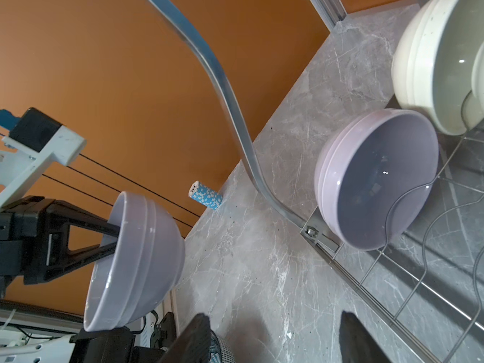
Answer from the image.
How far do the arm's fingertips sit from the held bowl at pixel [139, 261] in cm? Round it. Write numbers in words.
fifteen centimetres
